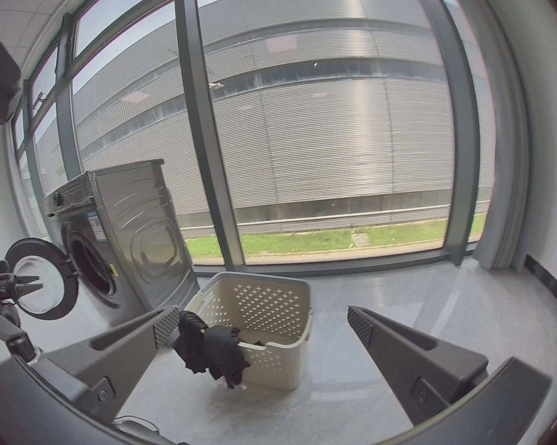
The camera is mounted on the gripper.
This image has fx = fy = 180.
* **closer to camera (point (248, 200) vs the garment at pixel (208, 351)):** garment at pixel (208, 351)
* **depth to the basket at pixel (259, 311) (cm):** 69.9
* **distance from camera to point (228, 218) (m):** 1.017
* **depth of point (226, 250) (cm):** 101.1
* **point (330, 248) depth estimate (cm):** 111.5
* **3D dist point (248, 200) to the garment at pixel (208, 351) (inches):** 31.1
